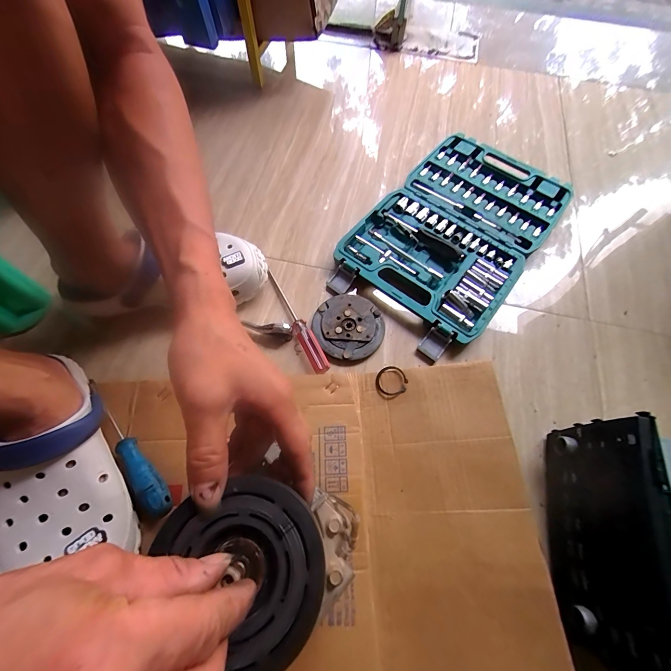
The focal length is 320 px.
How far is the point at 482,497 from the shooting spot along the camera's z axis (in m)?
0.337

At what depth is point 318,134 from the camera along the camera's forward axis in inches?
24.27

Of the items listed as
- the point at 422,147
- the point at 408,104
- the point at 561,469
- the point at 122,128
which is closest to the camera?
the point at 122,128

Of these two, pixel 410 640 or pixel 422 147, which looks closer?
pixel 410 640

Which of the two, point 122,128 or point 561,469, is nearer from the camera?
point 122,128

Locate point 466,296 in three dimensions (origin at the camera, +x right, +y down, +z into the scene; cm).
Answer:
(18.5, -5.5, 45.0)

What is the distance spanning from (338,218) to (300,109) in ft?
0.924

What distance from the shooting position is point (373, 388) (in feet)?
1.338

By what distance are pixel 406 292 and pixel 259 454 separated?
11.66 inches

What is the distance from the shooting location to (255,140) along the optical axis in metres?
0.619

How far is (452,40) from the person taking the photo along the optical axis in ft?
2.349

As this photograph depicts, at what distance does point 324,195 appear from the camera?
55.5cm

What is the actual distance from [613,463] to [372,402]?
0.801ft

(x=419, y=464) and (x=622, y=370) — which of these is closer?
(x=419, y=464)

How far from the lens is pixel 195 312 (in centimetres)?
21.2

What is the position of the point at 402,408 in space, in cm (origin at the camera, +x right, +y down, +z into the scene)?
(8.3, 9.0, 39.4)

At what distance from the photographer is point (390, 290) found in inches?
17.66

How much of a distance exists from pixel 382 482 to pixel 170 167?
36.9cm

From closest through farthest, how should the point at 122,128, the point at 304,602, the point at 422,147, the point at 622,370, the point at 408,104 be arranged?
the point at 304,602 → the point at 122,128 → the point at 622,370 → the point at 422,147 → the point at 408,104

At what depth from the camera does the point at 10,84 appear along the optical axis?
0.592 feet

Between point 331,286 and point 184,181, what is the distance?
0.839 feet

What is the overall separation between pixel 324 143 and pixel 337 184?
0.363 feet

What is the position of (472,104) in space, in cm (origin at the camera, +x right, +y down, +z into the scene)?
(27.2, -45.8, 63.2)
